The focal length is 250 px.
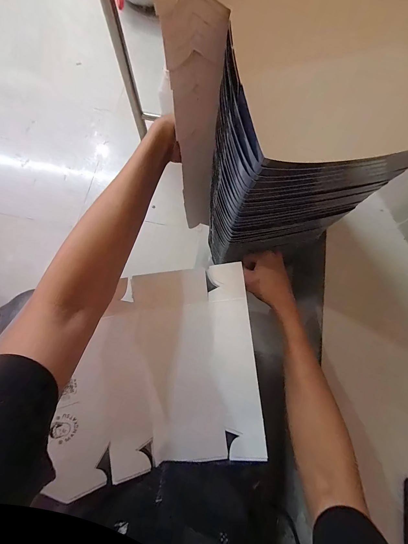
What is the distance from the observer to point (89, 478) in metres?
0.341

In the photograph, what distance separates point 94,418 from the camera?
352 mm

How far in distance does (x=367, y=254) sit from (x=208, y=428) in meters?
0.431

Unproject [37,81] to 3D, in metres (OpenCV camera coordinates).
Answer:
(-0.766, -0.877, 1.168)

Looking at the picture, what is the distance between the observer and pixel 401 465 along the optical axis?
0.388 metres

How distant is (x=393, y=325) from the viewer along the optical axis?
0.456 meters

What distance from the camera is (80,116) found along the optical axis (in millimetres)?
1224

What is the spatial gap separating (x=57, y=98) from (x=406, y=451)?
1.676 meters

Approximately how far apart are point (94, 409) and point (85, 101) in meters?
1.406

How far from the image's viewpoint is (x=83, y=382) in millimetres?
346

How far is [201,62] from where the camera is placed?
228 mm

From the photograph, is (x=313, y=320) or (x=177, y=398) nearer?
(x=177, y=398)

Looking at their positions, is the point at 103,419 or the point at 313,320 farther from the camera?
the point at 313,320

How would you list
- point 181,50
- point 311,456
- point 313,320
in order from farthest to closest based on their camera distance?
point 313,320, point 311,456, point 181,50

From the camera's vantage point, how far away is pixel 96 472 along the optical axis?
347 millimetres

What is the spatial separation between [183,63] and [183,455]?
18.83 inches

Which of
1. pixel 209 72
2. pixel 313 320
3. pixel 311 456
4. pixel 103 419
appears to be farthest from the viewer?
pixel 313 320

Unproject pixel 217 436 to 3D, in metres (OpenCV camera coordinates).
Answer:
(0.019, 0.244, 0.375)

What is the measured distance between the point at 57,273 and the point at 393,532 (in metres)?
0.564

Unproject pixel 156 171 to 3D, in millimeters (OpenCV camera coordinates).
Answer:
(-62, -130, 329)

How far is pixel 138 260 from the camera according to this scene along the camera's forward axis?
2.890 ft

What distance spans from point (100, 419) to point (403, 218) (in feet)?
2.069

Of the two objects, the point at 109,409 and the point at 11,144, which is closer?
the point at 109,409
